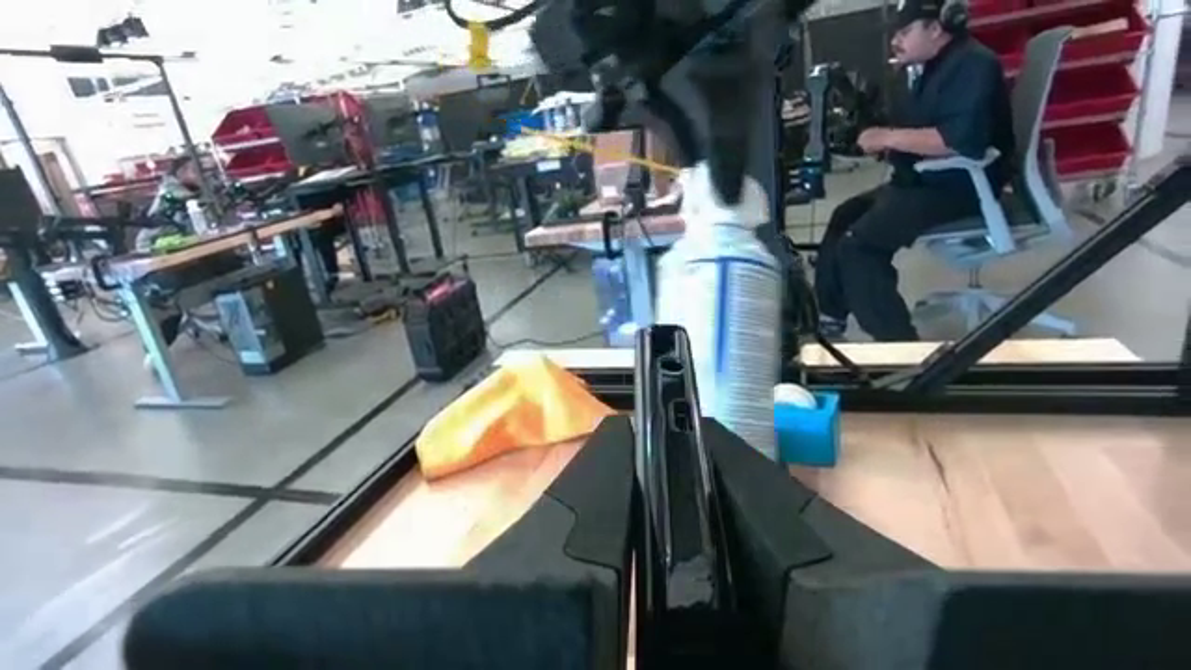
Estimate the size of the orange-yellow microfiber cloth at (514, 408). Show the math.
Actual size ~ 18.5 cm
Edges: (419, 436), (586, 388)
Apparent size = sqrt((586 - 419)**2 + (436 - 388)**2) = 174 px
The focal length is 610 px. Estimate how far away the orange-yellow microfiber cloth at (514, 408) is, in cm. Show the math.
Distance = focal length * actual size / apparent size = 610 * 18.5 / 174 = 64.9 cm
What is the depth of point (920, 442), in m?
0.553
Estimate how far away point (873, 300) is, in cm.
229.5
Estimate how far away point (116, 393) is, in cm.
372.1
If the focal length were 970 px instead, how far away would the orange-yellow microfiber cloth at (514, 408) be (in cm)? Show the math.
Distance = focal length * actual size / apparent size = 970 * 18.5 / 174 = 103.1 cm
